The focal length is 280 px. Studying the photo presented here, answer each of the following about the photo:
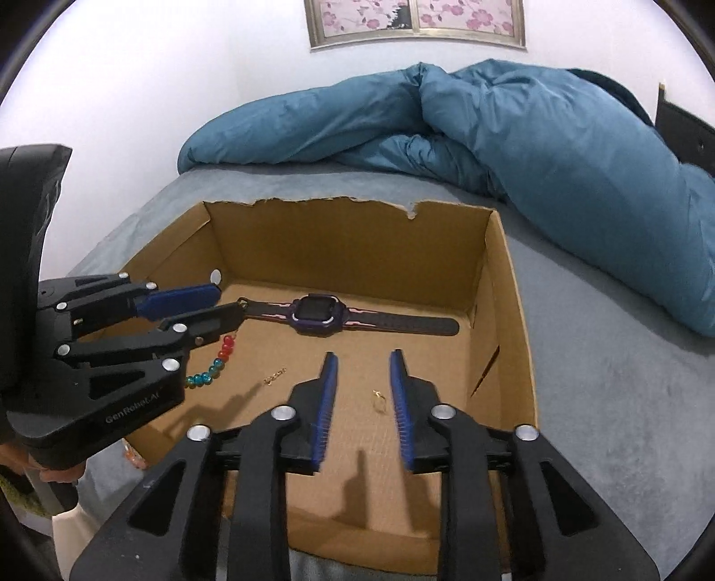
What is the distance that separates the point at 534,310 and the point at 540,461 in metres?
0.247

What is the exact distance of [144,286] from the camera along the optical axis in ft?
0.414

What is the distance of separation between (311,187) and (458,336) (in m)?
0.430

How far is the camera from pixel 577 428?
0.522 ft

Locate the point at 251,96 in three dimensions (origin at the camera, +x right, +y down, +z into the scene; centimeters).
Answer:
(-86.5, -150.1, 155.9)

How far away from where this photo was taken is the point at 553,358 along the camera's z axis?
213mm

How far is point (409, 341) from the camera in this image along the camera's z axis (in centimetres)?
24.2

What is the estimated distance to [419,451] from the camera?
0.217 ft

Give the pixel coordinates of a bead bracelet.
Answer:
(217, 363)

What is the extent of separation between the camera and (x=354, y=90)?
462 mm

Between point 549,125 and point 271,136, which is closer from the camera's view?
point 549,125

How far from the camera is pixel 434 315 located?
0.260 m

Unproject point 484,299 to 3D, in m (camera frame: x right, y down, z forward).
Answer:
(0.090, 0.004, 0.196)

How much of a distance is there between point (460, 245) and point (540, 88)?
27.9 cm

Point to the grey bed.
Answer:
(625, 402)

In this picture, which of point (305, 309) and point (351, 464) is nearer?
point (351, 464)

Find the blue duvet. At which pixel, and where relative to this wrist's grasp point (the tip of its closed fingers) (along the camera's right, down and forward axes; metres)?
(536, 133), offset (0.204, -0.228, 0.112)

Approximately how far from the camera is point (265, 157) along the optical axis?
60.0 cm

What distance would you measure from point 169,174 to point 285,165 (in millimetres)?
1214

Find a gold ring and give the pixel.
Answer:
(379, 402)

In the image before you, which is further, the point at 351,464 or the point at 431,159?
the point at 431,159
